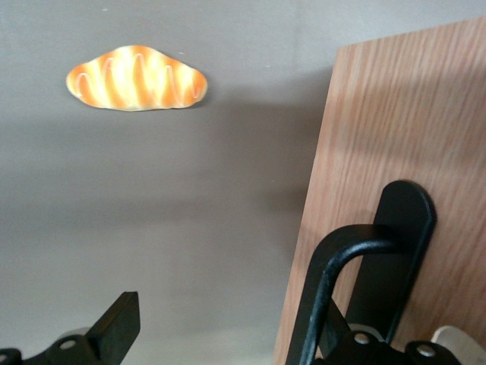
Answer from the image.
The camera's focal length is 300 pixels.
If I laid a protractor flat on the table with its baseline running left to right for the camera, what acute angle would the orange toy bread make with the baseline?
1°
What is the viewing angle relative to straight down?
21°
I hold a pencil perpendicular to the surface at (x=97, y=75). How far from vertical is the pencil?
19°
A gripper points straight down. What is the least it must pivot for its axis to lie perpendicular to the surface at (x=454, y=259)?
83°
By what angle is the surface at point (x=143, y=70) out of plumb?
77°
